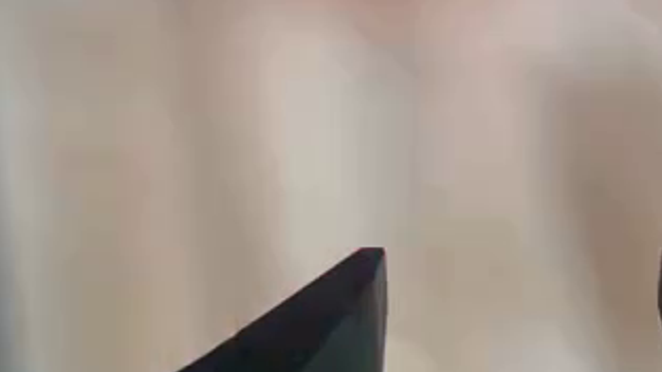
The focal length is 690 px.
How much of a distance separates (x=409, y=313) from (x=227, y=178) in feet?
0.23

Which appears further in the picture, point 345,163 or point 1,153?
point 1,153

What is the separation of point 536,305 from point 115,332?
0.13 metres

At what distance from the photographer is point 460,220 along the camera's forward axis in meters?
0.20

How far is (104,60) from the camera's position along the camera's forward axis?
233 mm

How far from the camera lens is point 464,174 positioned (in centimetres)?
20.2

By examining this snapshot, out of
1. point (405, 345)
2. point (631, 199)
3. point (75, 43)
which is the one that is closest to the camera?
point (631, 199)

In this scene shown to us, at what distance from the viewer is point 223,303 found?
8.86 inches

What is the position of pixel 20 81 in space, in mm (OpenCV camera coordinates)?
(-98, -34, 241)

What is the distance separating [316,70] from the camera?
0.701 ft

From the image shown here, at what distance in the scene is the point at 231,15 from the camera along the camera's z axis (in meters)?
0.22

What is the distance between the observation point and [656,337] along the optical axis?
188 millimetres

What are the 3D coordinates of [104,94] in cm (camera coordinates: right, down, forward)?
(-7.0, -3.0, 23.3)

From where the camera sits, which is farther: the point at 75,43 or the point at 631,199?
the point at 75,43

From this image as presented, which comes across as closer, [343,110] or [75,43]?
[343,110]

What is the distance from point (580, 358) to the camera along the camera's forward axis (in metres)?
0.20

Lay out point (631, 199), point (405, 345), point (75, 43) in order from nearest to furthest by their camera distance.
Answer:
point (631, 199)
point (405, 345)
point (75, 43)

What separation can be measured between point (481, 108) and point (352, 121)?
1.55 inches

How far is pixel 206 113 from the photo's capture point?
0.22 meters

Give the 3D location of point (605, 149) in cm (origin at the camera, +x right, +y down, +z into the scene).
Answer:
(8.0, -1.1, 19.0)

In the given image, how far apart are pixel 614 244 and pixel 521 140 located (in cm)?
4.1

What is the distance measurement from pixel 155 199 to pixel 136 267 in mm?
22

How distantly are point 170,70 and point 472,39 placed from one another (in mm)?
95
